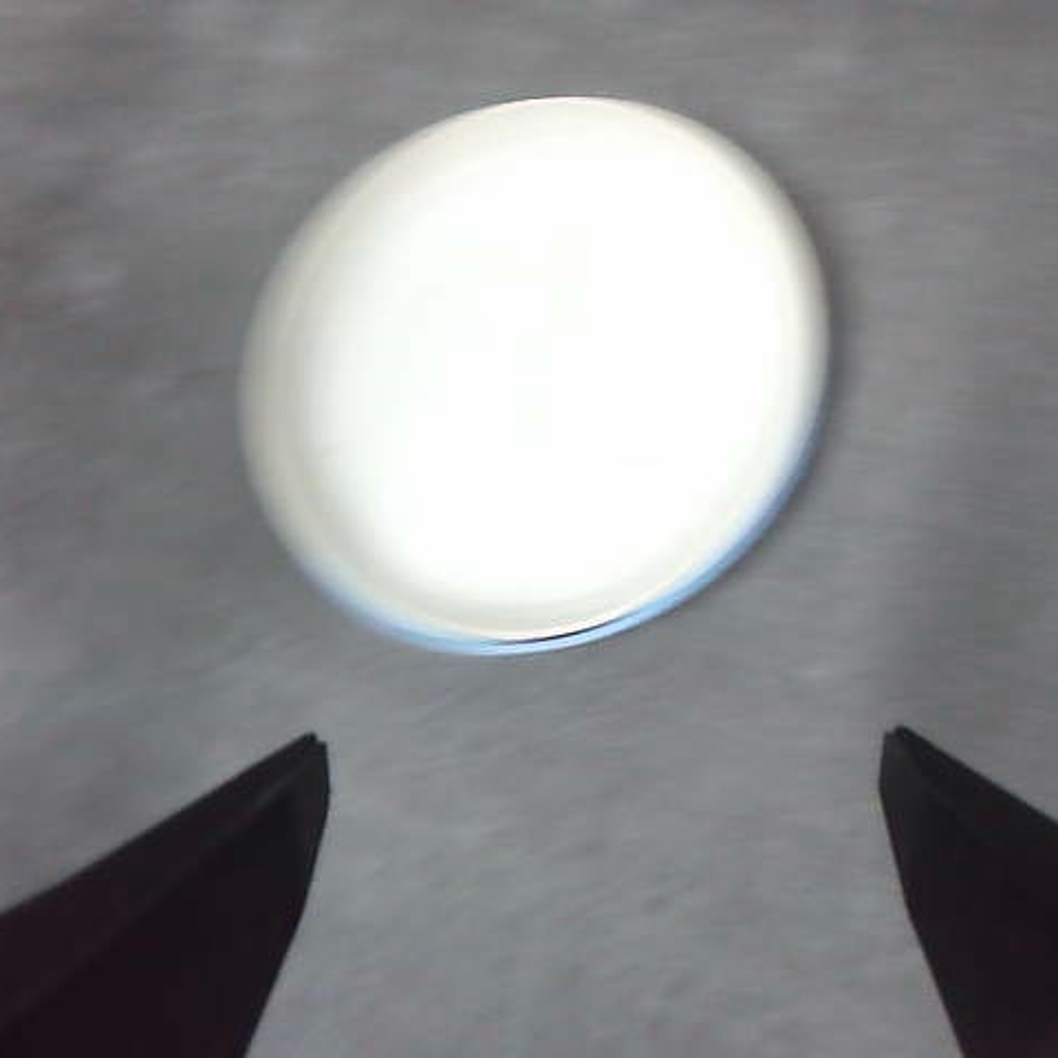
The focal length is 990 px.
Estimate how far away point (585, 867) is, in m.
0.326
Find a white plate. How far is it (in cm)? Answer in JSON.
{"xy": [532, 364], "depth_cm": 38.3}
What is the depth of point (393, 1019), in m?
0.323
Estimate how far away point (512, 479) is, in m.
0.371
